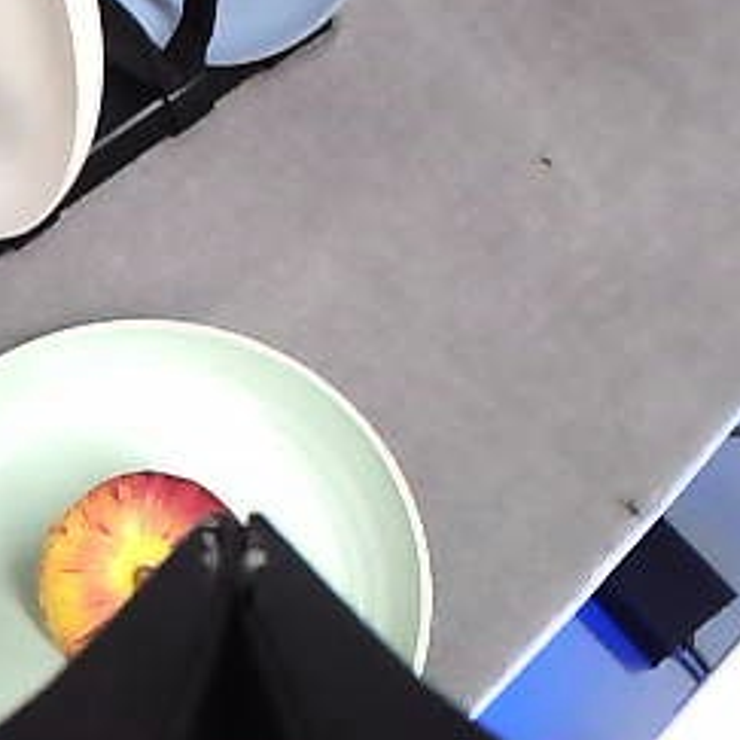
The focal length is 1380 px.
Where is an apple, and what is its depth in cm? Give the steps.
Pixel: (111, 540)
Endpoints: (44, 609), (180, 478)
Size in the image = √((180 - 44)² + (609 - 478)²) = 189 px
Physical size ≈ 6.0 cm
Depth = focal length × physical size / size in the image = 1380 × 6.0 / 189 = 43.8 cm
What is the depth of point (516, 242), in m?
0.58
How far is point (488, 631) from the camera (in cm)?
49.4
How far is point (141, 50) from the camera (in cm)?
58.5
